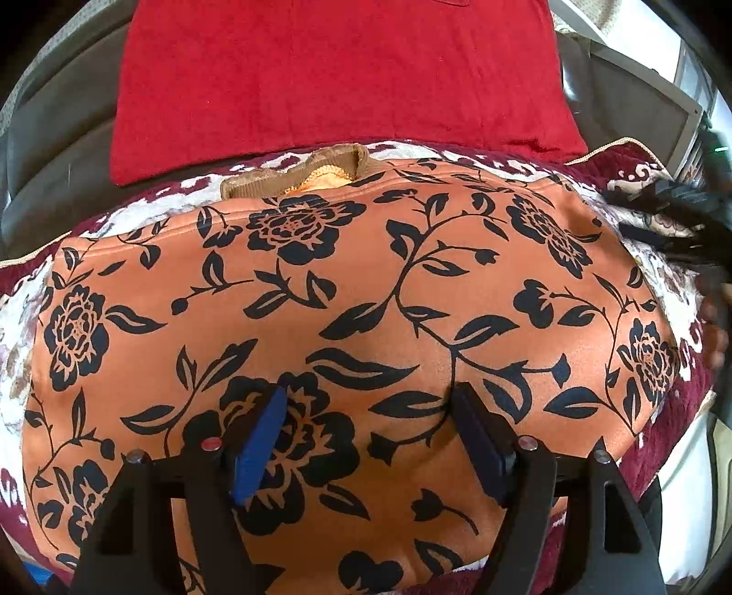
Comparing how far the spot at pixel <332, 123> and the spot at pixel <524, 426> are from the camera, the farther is the spot at pixel <332, 123>.
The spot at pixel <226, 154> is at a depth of 34.0 cm.
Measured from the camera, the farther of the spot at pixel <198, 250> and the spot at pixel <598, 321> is the spot at pixel <198, 250>.
